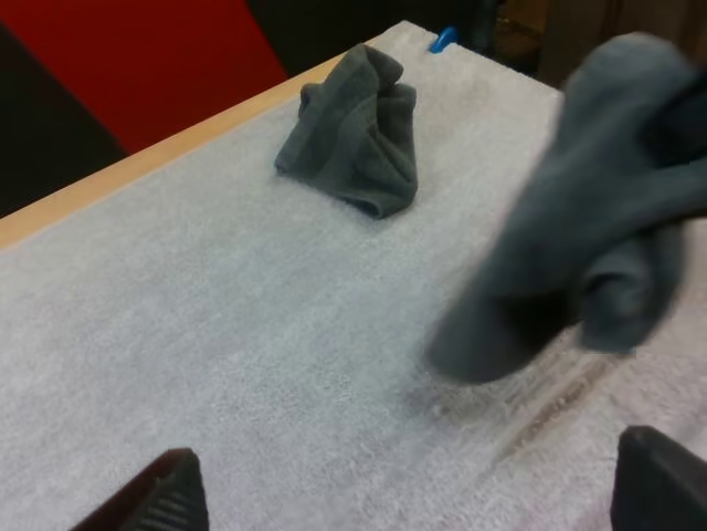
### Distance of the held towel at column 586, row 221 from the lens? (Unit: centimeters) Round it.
25cm.

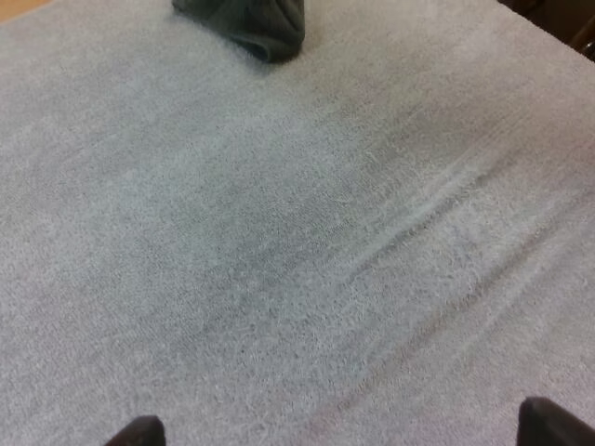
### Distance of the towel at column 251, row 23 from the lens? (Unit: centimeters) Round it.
51cm.

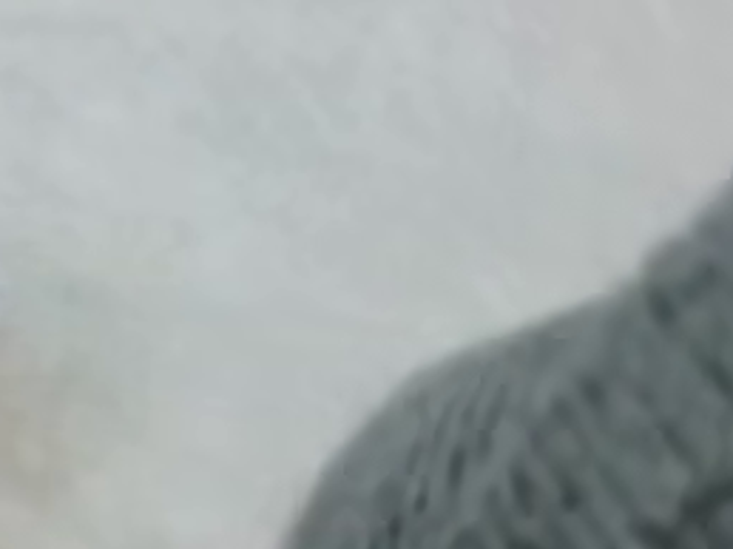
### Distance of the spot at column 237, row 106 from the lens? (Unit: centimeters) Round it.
50cm.

